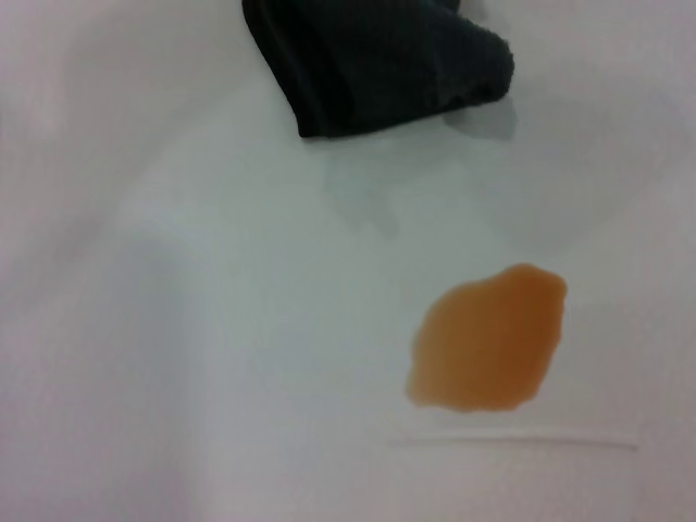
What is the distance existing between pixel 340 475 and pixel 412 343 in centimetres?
5.2

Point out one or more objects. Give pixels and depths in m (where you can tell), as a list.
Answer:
- rag (381, 60): 0.269 m
- water stain (489, 340)

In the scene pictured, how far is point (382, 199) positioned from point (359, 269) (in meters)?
0.032

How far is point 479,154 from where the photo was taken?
0.273m

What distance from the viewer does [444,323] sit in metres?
0.242

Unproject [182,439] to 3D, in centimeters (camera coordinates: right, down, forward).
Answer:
(-5.8, 5.9, 22.2)

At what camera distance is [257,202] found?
261mm

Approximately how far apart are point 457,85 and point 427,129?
1.12 inches

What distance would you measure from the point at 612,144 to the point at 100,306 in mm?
214

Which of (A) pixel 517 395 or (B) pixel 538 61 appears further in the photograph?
(B) pixel 538 61

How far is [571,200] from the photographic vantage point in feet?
0.873

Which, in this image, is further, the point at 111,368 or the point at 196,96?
the point at 196,96

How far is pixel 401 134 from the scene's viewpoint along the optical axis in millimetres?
275

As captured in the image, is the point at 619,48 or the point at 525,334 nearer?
the point at 525,334

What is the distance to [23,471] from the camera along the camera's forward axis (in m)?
0.217

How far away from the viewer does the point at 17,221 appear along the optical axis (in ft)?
0.835

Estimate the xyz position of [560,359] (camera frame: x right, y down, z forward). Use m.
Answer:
(0.074, 0.035, 0.238)

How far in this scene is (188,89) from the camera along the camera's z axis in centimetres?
28.3
